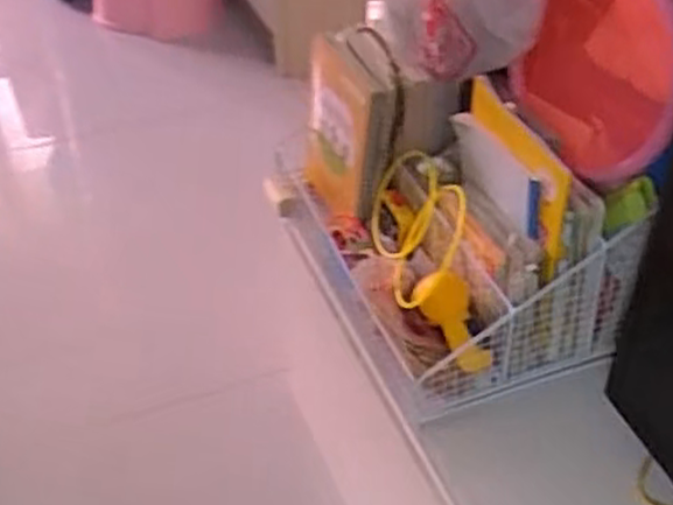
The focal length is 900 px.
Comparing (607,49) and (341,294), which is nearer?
(607,49)

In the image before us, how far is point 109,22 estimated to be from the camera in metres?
2.14

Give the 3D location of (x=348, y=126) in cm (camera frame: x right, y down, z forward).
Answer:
(1.3, -14.0, 99.9)

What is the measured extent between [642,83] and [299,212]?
0.43 m

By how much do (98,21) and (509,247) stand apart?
160.4 centimetres

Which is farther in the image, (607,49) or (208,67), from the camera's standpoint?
(208,67)

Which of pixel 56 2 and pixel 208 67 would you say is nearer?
pixel 208 67

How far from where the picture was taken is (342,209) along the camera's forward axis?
109.1 centimetres

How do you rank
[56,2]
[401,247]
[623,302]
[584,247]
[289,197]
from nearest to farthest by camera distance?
[584,247]
[623,302]
[401,247]
[289,197]
[56,2]

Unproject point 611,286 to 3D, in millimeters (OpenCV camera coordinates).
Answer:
(265, 33, 867)

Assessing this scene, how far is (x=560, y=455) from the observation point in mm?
862

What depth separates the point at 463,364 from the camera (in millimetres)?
862

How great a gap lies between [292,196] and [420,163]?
180 mm

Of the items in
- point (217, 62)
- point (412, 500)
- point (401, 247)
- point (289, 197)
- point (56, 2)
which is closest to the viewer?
point (401, 247)

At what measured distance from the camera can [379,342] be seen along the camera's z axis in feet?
3.10

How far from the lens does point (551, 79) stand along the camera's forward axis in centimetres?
94.0

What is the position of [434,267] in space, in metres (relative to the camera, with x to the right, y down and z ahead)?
(0.101, 0.016, 0.924)

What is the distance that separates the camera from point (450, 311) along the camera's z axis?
0.89 metres

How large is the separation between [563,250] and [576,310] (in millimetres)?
82

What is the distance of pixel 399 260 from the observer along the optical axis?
988 millimetres

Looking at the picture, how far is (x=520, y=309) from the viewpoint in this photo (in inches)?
33.04

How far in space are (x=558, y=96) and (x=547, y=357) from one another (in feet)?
0.90

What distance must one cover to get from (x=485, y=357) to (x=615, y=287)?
0.14 m
